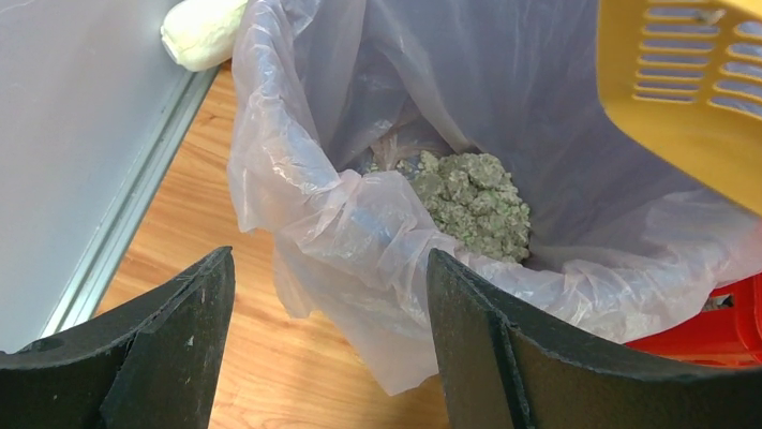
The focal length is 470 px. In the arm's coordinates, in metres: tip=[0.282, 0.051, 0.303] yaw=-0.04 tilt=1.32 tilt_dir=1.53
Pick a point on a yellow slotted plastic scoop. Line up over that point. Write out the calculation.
Yellow slotted plastic scoop: at (690, 6)
Where the gripper would land: (326, 286)
Error right in the image ≈ 0.114 m
Error up in the image ≈ 0.074 m
Image right, in the arm's axes = (cos(yaw), sin(yaw)) = (cos(-0.04), sin(-0.04)) = (0.999, -0.040)
Image up, in the arm's axes = (-sin(yaw), cos(yaw)) = (0.040, 0.999)
Move = error right × image right + error up × image up = 0.114 × (0.999, -0.040) + 0.074 × (0.040, 0.999) = (0.117, 0.069) m
Goal = tip + move = (0.282, 0.051) + (0.117, 0.069) = (0.399, 0.120) m
Length of the move = √(0.117² + 0.069²) = 0.136 m
Lined up already (within 0.02 m)? 0.136 ≥ 0.02, so no
